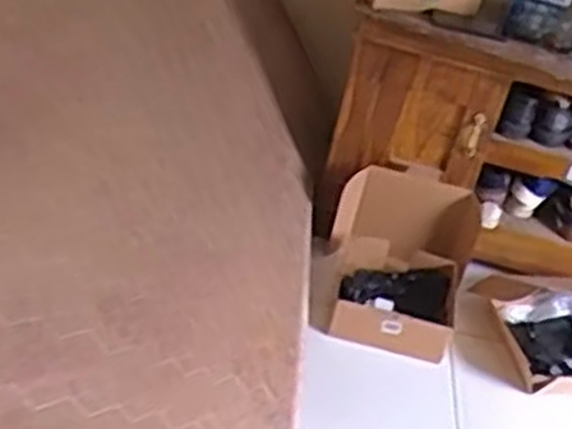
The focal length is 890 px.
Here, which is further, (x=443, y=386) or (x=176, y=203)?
(x=443, y=386)

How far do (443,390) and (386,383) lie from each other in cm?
11.5

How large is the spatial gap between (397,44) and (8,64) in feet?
3.099

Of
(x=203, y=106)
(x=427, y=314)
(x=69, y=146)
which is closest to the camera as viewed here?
(x=69, y=146)

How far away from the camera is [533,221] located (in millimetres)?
2012

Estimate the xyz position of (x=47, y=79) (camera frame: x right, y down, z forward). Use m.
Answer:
(-0.326, -0.185, 1.225)

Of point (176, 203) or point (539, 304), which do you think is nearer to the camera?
point (176, 203)

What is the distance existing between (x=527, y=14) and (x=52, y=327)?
1.199 metres

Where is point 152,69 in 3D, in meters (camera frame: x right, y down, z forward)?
(-0.229, -0.249, 1.531)

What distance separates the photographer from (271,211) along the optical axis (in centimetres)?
186.5

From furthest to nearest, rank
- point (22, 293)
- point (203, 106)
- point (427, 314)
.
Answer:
point (427, 314), point (203, 106), point (22, 293)

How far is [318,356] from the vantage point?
1723 millimetres

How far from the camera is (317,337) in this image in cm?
175.5

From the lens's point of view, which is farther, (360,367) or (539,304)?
(539,304)

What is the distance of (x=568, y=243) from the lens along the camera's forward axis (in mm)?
2003

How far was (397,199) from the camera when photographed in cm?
196.0

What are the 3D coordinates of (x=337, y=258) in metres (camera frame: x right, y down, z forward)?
(0.115, 0.098, 1.974)

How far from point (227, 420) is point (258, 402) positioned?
0.107m

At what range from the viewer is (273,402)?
1.422 m

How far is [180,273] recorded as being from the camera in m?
1.304

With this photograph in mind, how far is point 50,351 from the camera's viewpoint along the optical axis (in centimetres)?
98.6

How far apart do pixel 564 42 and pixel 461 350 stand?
25.90 inches

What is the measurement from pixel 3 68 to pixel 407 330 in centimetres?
102.2
